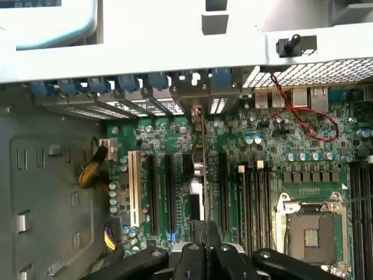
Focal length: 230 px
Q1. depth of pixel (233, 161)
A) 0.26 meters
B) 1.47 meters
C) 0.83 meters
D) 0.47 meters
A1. A

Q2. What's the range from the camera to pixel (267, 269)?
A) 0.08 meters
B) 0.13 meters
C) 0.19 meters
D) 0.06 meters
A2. A

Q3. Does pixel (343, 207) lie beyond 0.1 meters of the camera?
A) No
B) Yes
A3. B

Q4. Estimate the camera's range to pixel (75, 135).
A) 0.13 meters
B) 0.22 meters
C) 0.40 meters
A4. B

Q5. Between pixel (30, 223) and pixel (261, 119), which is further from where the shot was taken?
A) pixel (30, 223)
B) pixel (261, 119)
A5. B

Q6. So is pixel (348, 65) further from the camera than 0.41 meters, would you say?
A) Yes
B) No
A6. B

